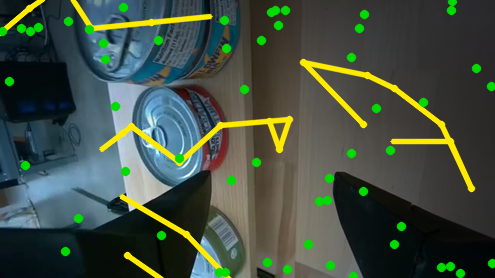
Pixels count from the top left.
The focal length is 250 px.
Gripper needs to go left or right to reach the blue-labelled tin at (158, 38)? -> left
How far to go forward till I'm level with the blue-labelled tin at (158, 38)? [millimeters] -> around 46 millimetres
